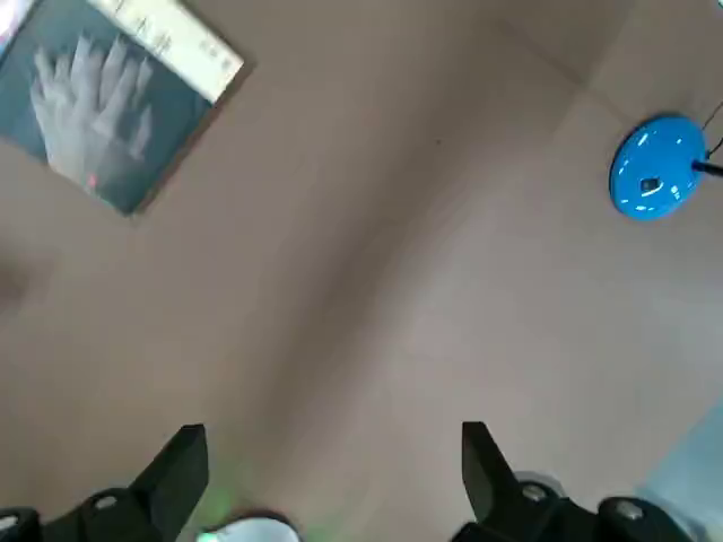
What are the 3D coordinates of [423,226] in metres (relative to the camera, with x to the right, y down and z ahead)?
(0.077, -0.060, 0.565)

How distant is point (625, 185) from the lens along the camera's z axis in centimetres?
58.1

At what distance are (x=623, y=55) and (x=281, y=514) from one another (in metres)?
0.823

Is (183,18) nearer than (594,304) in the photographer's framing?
Yes

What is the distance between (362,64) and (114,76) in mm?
252

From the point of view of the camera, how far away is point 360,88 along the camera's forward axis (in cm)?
48.7

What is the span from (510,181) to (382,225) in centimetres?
17.5

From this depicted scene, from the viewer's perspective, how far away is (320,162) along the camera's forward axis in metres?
0.509

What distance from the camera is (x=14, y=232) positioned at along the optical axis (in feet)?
1.568

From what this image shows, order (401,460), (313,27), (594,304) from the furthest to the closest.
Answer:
(401,460)
(594,304)
(313,27)

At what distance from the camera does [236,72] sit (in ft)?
1.485

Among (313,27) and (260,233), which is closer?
(313,27)

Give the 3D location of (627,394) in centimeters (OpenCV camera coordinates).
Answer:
(46.4, 21.4, 76.0)

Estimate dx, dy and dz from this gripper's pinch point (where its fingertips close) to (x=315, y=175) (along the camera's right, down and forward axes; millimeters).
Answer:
(-47, -169, 359)

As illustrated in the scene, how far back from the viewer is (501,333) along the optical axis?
0.656 m

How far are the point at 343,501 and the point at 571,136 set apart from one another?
65.8cm

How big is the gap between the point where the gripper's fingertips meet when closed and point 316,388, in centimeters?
49.4

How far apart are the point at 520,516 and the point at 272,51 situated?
0.481 metres

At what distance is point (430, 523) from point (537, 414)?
0.926 ft

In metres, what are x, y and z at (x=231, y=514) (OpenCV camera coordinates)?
(-0.211, 0.387, 0.695)

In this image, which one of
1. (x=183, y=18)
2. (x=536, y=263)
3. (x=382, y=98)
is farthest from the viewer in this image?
(x=536, y=263)

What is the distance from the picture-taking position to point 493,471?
107mm

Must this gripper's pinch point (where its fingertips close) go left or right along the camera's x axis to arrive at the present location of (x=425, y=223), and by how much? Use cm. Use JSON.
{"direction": "right", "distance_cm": 8.9}

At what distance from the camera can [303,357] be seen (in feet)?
1.993

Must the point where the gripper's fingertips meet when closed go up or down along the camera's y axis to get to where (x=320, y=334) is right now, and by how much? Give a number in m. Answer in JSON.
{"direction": "down", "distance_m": 0.030}

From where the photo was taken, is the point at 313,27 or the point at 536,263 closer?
the point at 313,27

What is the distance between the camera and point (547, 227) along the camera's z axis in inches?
23.63
